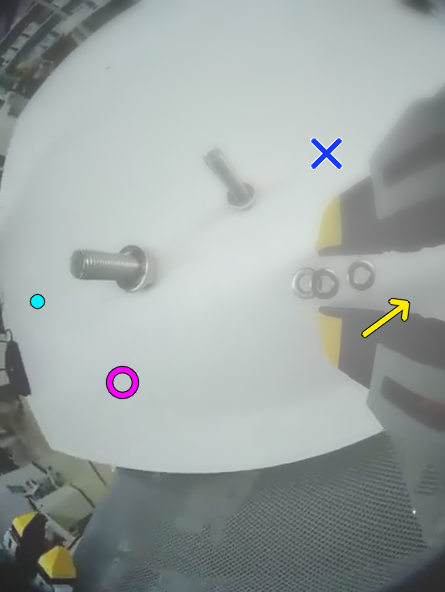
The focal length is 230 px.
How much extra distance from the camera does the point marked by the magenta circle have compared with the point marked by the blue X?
Depth difference is 6.8 cm.
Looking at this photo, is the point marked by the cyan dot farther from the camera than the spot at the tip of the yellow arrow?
Yes.
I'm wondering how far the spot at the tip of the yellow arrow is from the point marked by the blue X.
11.4 cm
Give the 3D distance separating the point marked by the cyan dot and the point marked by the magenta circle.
Somewhere around 19.4 cm.
